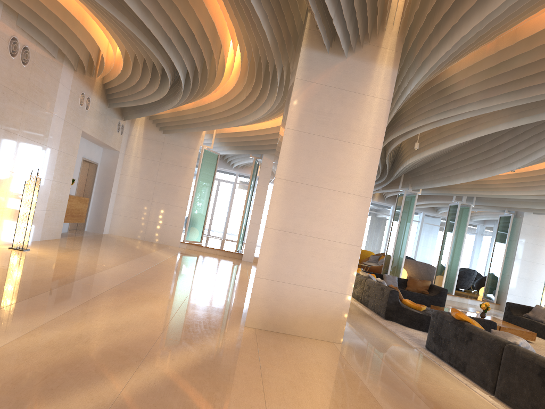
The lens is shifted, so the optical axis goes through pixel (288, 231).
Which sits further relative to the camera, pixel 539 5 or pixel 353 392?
pixel 539 5

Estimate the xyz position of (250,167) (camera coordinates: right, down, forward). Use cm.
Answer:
(-180, -305, 2244)

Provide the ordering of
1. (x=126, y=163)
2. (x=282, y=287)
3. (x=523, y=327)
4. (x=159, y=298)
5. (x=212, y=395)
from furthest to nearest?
(x=126, y=163) > (x=523, y=327) > (x=159, y=298) > (x=282, y=287) > (x=212, y=395)

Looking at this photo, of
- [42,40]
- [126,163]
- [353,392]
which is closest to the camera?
[353,392]

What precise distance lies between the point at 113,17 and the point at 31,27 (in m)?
2.50

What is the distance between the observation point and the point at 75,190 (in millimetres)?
12941

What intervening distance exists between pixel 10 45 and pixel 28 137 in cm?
174

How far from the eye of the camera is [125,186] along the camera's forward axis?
15.2m

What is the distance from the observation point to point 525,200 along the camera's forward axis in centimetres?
1498

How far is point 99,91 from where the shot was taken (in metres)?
11.8

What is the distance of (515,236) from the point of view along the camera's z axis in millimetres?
16550

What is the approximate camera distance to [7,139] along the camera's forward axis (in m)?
7.85

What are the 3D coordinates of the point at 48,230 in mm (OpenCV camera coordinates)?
(-5263, -20, 10321)

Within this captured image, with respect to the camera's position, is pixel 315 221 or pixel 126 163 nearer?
pixel 315 221

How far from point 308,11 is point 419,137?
548 cm

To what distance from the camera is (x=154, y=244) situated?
48.4 ft

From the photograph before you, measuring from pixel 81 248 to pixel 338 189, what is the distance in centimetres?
656

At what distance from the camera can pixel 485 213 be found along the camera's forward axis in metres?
20.7

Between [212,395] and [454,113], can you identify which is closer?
[212,395]

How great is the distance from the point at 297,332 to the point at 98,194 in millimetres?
10801

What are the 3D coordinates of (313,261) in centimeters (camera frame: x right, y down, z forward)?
(30, 37, 589)

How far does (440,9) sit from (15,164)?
7328 millimetres

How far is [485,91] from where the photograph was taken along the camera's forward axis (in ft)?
21.3
